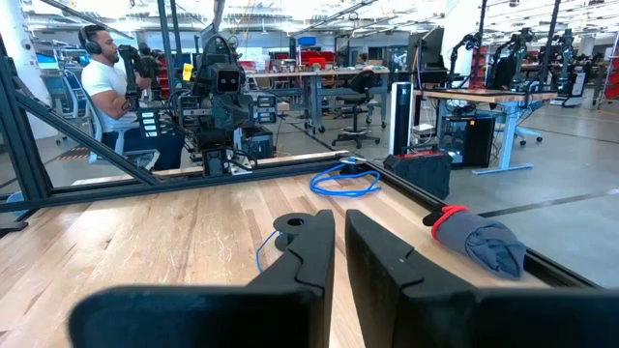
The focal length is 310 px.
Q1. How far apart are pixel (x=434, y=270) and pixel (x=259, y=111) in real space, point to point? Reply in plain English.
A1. I get 22.8 in.

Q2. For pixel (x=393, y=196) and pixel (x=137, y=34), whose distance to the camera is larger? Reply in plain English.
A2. I think pixel (x=137, y=34).

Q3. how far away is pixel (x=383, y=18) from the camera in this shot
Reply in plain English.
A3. Maybe 197.3 in.

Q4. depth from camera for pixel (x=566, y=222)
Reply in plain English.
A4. Pixel (x=566, y=222) sits about 84.4 in away.

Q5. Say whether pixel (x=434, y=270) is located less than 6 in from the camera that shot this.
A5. yes

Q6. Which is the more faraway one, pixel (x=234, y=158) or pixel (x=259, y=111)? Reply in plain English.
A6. I'd go with pixel (x=234, y=158).

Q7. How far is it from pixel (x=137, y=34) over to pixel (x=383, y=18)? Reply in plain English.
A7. The distance is about 152.8 in.

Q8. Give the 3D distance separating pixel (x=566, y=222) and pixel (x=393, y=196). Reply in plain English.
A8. Best guess: 88.9 in.

